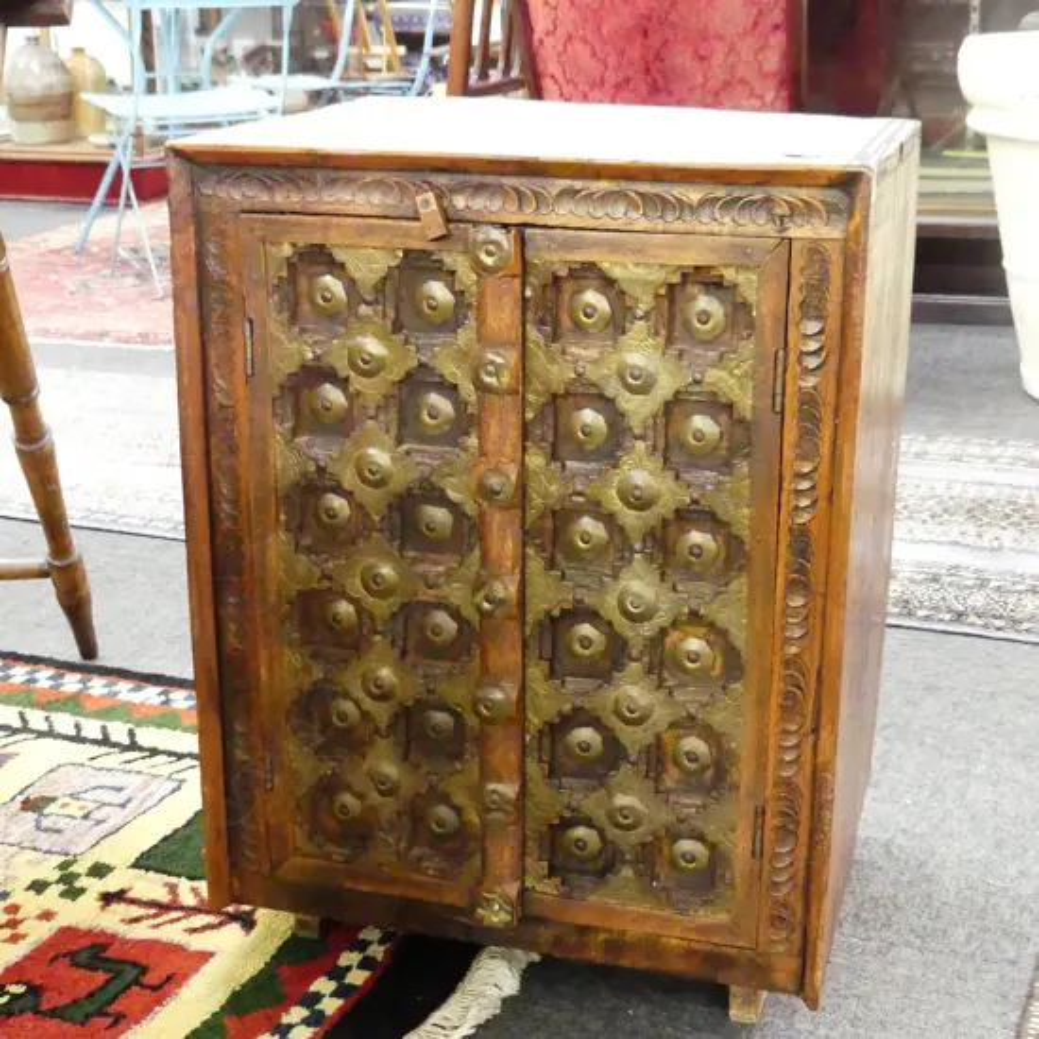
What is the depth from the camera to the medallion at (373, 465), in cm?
160.7
